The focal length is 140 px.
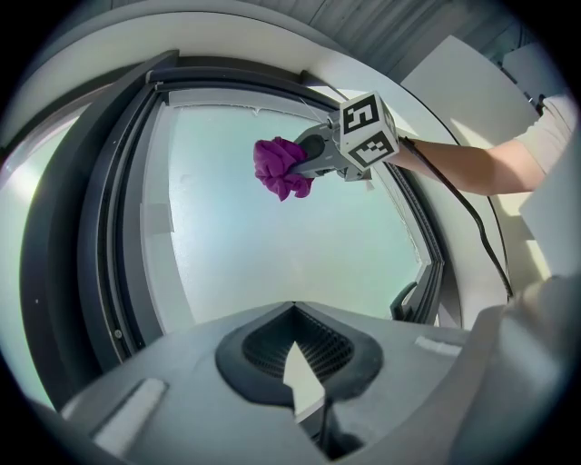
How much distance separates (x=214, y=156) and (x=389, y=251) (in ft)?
1.687

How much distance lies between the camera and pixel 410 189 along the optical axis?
44.7 cm

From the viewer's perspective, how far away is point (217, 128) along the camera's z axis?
0.825ft

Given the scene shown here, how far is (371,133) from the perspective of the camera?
124mm

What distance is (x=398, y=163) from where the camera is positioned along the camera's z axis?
183 mm

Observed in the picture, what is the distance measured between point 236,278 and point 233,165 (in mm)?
205

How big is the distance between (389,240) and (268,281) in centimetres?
40.2

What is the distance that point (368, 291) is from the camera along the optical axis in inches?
10.83

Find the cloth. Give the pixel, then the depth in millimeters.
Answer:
[283, 167], 220 millimeters

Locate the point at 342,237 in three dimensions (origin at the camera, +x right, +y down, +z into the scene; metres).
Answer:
(0.109, 0.009, 0.296)

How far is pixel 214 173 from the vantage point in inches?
8.39

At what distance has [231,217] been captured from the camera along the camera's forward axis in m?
0.202

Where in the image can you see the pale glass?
(300, 236)

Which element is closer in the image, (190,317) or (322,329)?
(322,329)

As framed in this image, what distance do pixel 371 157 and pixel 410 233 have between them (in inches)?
20.26

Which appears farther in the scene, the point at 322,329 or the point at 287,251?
the point at 287,251

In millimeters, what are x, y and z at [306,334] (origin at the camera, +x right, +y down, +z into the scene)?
(9, 74, 86)

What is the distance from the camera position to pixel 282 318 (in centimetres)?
8.9

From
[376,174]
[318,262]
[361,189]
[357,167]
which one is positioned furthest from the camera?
[376,174]
